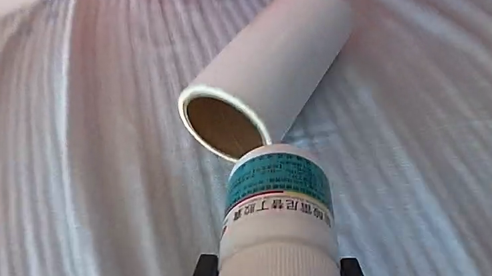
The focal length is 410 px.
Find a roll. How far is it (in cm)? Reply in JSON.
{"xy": [243, 103], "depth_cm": 15.7}
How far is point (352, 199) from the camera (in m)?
0.170
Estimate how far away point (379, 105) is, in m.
0.202
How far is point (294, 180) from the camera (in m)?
0.119
